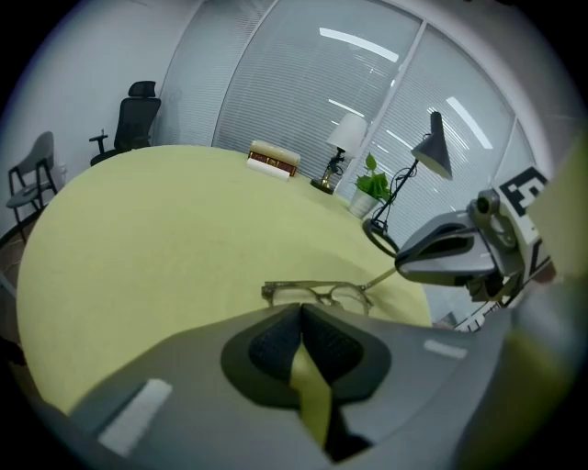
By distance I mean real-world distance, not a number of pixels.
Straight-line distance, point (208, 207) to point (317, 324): 22.2 centimeters.
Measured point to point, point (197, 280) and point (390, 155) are 106.4 centimeters apart.
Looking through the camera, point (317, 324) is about 8.1 centimeters away.
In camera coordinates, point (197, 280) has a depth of 10.9 centimeters.
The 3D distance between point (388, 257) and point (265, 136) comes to 101.9 centimeters.
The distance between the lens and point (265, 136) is 84.1 centimeters.
